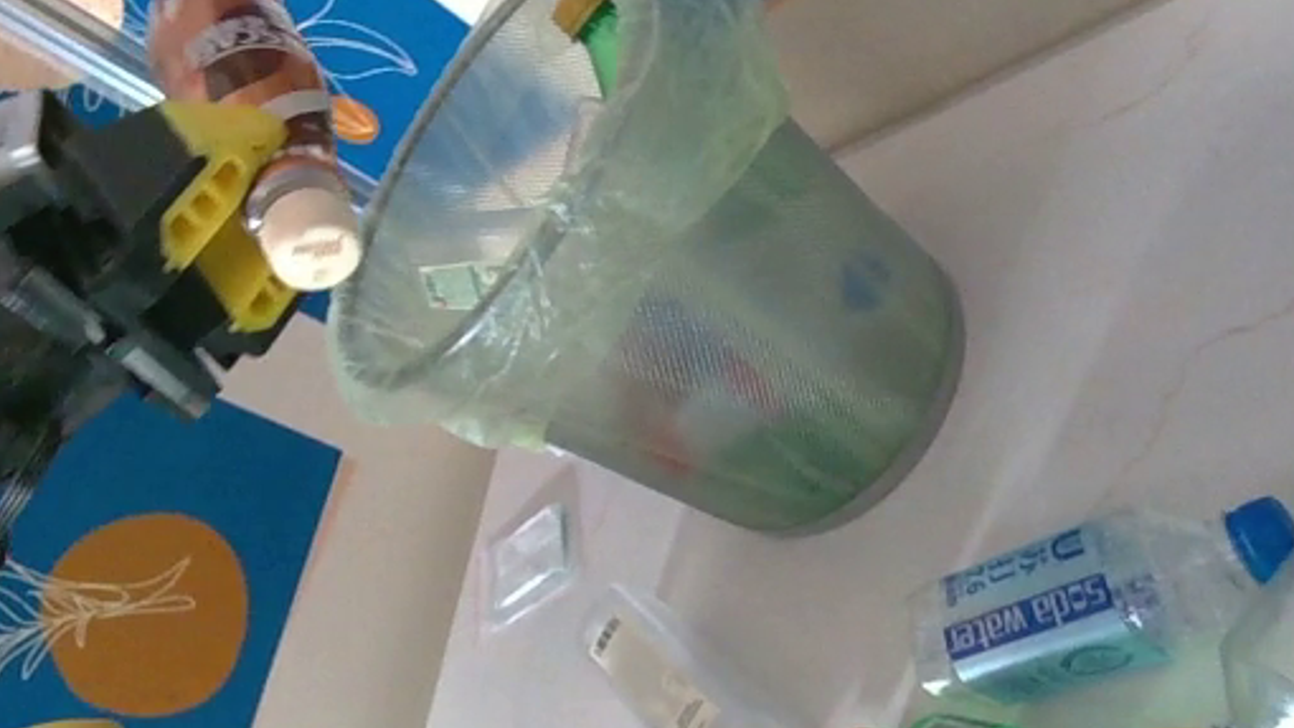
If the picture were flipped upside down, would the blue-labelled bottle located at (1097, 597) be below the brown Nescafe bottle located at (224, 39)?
No.

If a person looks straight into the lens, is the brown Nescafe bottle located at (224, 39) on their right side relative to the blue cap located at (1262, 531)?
Yes.

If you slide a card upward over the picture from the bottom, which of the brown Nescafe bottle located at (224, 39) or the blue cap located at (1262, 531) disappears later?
The brown Nescafe bottle.

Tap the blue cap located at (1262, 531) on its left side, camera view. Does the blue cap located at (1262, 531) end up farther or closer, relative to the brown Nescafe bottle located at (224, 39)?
Farther.

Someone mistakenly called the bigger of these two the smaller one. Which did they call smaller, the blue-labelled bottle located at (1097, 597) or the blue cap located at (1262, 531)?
The blue-labelled bottle.

